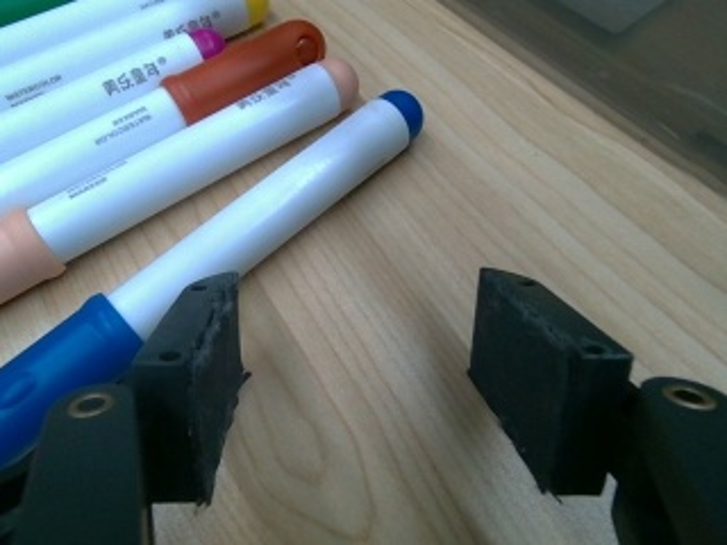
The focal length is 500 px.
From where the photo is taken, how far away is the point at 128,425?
2.18 inches

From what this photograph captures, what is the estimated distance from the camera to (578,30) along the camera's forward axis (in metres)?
0.16

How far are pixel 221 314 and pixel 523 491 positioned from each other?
69 millimetres

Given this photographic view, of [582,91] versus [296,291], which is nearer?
[296,291]

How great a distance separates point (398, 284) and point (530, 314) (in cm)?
4.6

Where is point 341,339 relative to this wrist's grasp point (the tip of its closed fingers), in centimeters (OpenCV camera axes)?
(-0.3, 0.9, -0.1)

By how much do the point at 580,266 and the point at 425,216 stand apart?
0.04m

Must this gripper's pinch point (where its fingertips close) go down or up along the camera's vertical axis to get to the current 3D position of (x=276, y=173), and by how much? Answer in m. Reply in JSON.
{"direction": "up", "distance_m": 0.031}

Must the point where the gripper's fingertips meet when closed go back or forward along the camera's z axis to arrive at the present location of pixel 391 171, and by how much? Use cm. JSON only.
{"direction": "forward", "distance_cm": 2.1}

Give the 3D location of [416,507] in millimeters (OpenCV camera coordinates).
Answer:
(10, 46, 97)

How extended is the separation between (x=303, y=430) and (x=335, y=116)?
0.08 m

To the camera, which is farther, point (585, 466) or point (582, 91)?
point (582, 91)

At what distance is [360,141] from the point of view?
0.407 ft

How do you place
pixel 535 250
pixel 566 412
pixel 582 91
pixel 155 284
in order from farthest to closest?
pixel 582 91 > pixel 535 250 > pixel 155 284 > pixel 566 412

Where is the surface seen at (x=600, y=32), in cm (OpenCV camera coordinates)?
(7.5, -7.6, 16.4)

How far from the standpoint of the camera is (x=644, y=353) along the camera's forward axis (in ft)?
0.38

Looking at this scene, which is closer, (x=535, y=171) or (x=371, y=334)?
(x=371, y=334)

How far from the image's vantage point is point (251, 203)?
11.5 centimetres

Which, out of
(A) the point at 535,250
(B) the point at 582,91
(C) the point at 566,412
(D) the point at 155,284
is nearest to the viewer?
(C) the point at 566,412

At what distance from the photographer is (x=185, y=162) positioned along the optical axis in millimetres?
117

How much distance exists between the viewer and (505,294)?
8.3 centimetres

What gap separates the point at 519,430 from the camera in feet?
0.26

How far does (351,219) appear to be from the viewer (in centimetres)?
12.6

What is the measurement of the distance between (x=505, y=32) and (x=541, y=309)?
0.12 meters

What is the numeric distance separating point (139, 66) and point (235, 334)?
8.6 cm

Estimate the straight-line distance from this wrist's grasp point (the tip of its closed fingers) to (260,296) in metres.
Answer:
0.02

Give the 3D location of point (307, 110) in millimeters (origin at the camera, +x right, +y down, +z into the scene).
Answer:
(-15, -43, 128)
